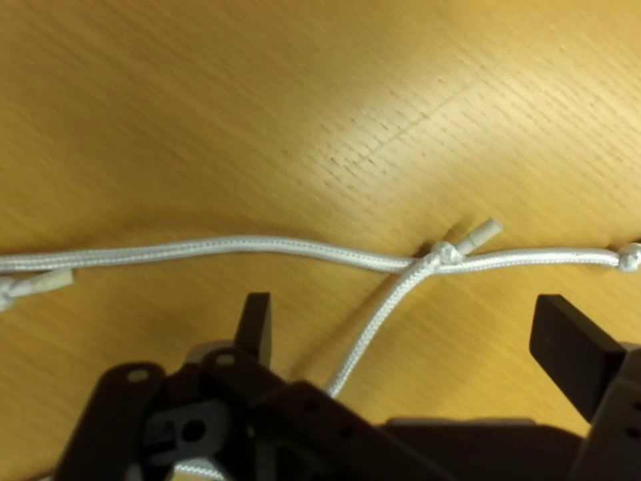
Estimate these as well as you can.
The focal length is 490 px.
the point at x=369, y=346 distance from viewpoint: 20.4 cm
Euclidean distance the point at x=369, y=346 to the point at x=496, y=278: 6.2 cm
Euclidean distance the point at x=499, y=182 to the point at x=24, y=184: 18.5 cm
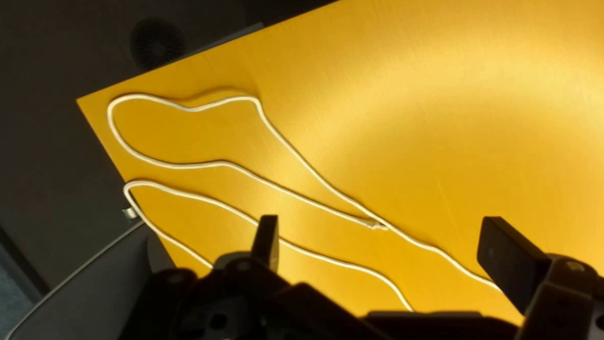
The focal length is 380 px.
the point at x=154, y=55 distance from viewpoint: 143.2 cm
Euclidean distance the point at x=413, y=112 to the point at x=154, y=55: 123.3 cm
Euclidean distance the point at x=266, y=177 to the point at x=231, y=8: 98.7 cm
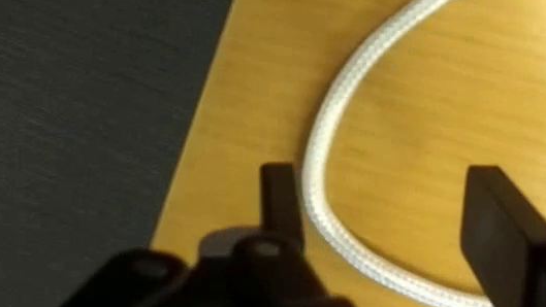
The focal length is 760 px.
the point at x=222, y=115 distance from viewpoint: 22.1 cm
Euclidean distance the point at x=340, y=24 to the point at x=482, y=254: 7.7 cm
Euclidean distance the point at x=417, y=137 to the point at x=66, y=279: 126.7 cm
